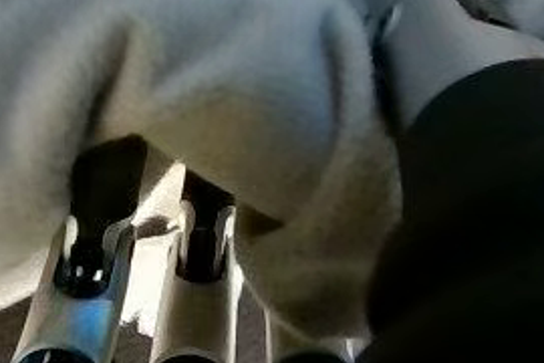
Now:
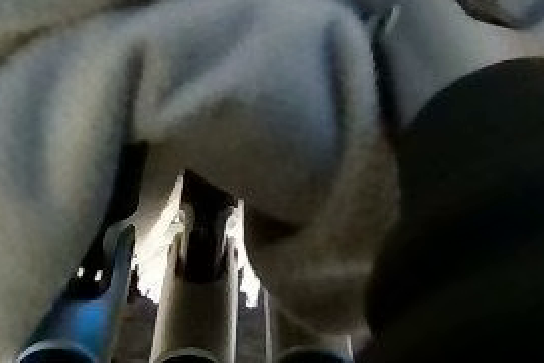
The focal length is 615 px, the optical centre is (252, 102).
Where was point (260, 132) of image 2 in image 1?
moved
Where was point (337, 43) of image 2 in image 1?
moved
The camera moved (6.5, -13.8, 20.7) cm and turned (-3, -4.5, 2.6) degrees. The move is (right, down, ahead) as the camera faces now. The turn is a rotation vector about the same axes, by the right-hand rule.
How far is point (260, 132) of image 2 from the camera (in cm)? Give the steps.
In image 1: it moved, so can't triangulate
Estimated depth ≈ 8.1 cm
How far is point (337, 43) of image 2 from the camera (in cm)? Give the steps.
In image 1: it moved, so can't triangulate
Estimated depth ≈ 8.3 cm
